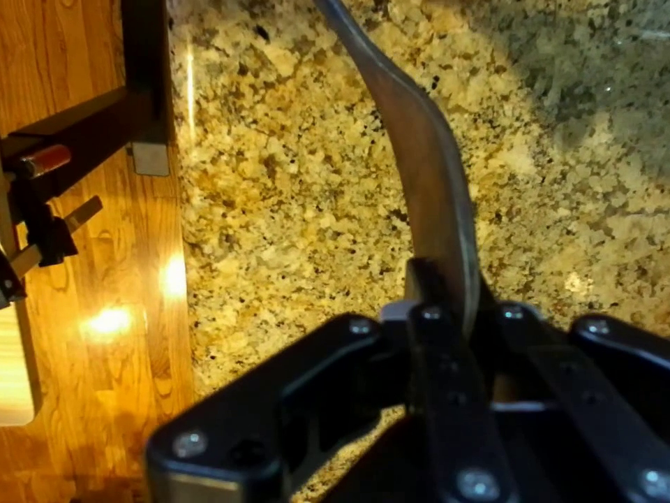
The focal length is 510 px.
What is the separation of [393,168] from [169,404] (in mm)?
1495

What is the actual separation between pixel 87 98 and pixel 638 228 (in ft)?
4.039

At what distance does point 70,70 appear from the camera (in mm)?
1230

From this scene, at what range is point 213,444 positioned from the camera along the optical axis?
0.084 m

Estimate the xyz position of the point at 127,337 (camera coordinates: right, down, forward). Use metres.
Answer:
(-0.622, 0.259, 1.559)

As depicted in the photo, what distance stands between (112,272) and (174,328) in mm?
243

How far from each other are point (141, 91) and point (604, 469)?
3.712 feet

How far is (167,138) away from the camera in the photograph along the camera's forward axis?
127.5cm

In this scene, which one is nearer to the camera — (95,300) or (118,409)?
(95,300)

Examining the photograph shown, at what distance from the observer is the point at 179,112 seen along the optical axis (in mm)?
393

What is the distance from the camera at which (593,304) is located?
1.600ft

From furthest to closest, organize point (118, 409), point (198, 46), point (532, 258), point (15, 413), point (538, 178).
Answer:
point (118, 409), point (15, 413), point (532, 258), point (538, 178), point (198, 46)

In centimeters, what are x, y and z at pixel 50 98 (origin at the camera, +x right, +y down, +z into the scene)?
(-68.1, -36.8, 125.4)

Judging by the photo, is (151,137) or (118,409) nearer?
(151,137)

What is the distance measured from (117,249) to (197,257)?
1.111 m

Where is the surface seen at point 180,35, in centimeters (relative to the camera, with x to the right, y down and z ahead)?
(-11.0, -15.4, 36.8)

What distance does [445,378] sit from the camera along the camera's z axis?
94mm

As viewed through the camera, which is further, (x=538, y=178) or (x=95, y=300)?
(x=95, y=300)

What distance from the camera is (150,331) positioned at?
155.4 cm

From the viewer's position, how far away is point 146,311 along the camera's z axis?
1524 millimetres

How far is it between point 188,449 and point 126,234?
1446 millimetres

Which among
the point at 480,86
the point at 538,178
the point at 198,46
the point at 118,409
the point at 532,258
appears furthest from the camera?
the point at 118,409

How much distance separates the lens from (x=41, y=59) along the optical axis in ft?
3.998
